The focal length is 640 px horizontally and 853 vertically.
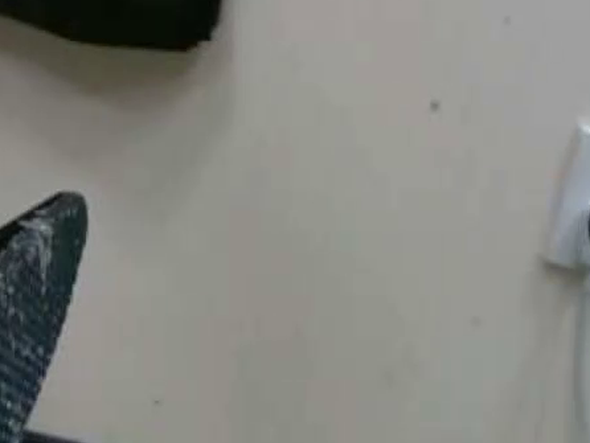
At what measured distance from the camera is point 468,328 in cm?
51.1

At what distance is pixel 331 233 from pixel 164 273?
0.486 feet

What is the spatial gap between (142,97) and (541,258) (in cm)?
30.9

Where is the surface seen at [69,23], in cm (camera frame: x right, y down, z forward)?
(-14.7, -9.8, 41.7)

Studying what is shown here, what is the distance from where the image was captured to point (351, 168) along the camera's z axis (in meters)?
0.47

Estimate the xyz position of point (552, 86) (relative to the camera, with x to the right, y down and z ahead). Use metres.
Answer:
(0.170, -0.067, 0.420)

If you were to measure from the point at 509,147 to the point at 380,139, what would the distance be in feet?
0.29

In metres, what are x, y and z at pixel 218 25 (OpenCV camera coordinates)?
(-0.051, -0.099, 0.428)

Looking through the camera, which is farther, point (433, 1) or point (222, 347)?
point (222, 347)

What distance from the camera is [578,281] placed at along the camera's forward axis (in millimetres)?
475

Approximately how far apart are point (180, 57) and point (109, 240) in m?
0.15

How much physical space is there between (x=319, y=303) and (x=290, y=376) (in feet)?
0.23

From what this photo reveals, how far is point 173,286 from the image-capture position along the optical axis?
0.55 meters

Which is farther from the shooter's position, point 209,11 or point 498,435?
point 498,435

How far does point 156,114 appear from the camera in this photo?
483 mm

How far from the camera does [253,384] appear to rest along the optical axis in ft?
1.90

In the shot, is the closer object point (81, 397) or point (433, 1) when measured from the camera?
point (433, 1)

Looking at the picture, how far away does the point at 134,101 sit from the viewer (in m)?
0.48

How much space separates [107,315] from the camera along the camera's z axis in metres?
0.58

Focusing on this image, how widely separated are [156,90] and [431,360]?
10.72 inches

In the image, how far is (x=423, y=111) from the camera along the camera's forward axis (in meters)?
0.44
